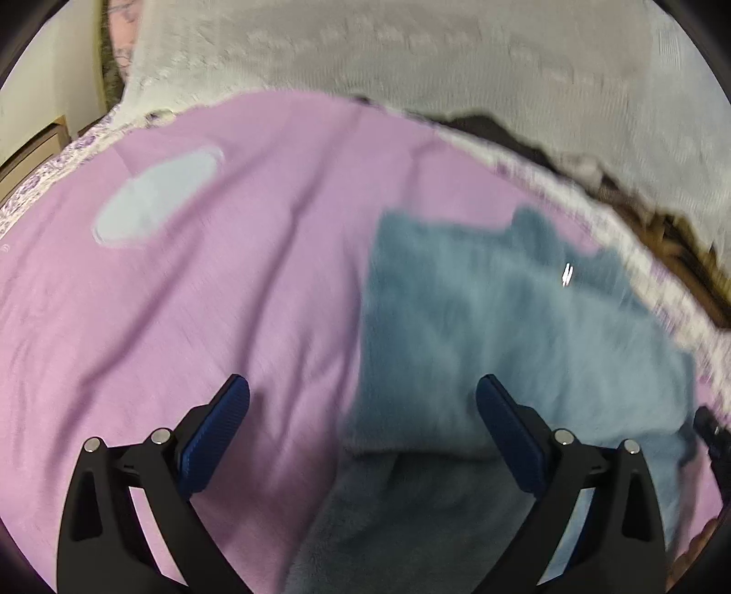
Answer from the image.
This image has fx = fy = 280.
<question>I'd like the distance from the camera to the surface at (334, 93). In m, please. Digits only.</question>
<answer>0.448</answer>
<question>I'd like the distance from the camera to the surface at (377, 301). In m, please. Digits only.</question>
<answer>0.149</answer>
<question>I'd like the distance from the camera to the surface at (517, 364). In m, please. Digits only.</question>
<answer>0.135</answer>
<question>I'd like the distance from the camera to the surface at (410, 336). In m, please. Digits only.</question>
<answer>0.132</answer>
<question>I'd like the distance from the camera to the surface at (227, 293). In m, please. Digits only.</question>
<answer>0.151</answer>
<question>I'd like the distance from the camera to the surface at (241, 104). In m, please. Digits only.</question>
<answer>0.376</answer>
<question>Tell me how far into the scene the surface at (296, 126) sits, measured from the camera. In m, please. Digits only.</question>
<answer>0.300</answer>
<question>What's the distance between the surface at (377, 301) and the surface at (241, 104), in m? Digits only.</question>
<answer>0.471</answer>
